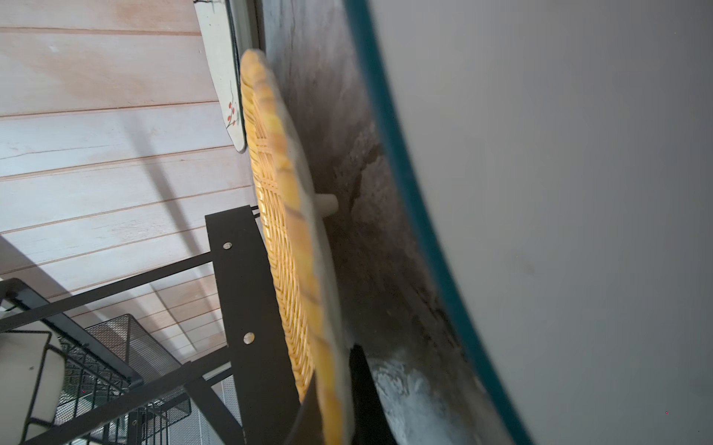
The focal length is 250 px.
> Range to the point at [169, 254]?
47.4 centimeters.
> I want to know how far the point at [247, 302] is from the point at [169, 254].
35.6 centimeters.
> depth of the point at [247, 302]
21.3 centimeters.
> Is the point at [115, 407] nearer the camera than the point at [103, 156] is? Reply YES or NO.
YES.
